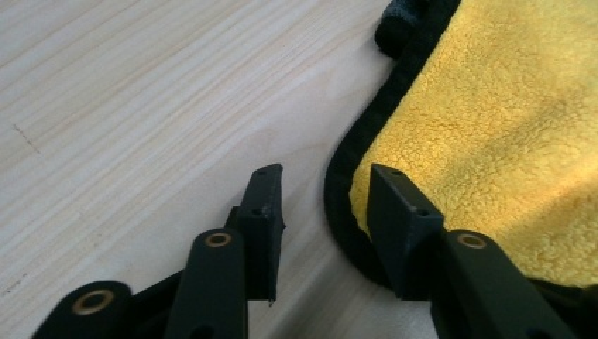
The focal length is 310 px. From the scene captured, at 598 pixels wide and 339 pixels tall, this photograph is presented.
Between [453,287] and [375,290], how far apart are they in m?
0.04

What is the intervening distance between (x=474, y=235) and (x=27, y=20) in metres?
0.21

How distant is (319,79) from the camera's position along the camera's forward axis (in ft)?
0.45

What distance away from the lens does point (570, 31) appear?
0.13 metres

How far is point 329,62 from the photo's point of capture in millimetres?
140

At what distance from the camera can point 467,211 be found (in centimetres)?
9.2

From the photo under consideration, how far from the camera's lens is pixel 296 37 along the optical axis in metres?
0.15

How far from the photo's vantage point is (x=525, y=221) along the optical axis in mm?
90

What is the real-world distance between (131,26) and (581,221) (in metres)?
0.19

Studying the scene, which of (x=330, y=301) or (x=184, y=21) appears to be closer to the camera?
(x=330, y=301)

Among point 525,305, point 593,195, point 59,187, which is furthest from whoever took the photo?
point 59,187

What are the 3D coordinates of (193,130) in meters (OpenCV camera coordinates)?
(-0.043, -0.016, 0.126)

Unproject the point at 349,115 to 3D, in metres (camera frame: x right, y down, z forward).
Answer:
(0.022, -0.023, 0.130)

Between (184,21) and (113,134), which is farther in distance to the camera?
(184,21)

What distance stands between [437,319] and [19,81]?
7.19 inches

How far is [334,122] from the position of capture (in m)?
0.13

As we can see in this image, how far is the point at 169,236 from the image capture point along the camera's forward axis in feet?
0.36

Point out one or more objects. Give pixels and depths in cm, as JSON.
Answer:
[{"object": "black hem", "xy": [346, 189], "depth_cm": 11.1}]
